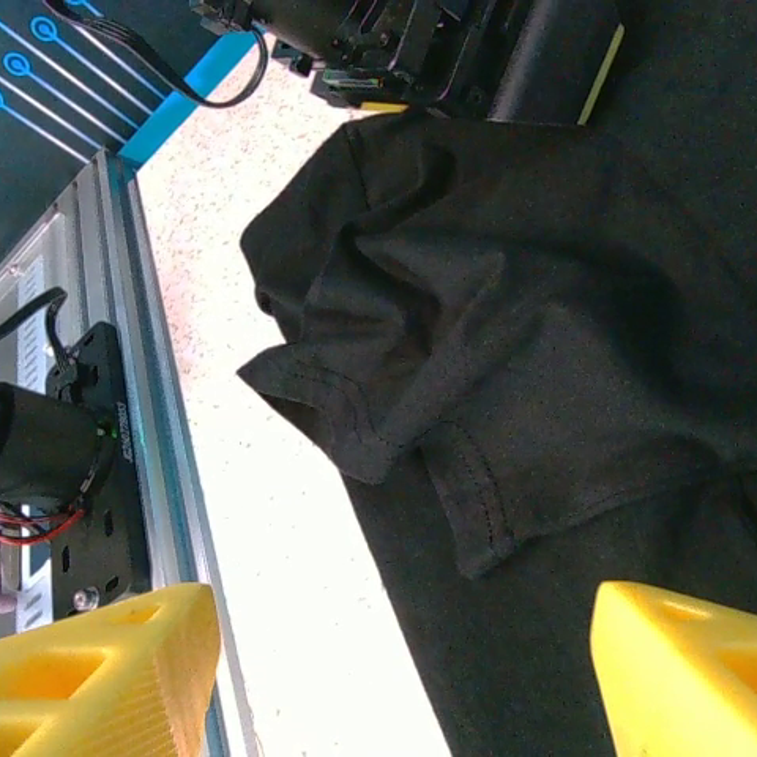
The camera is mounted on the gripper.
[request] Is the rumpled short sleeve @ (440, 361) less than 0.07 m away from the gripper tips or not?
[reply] no
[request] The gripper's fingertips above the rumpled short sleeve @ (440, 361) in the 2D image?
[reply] no
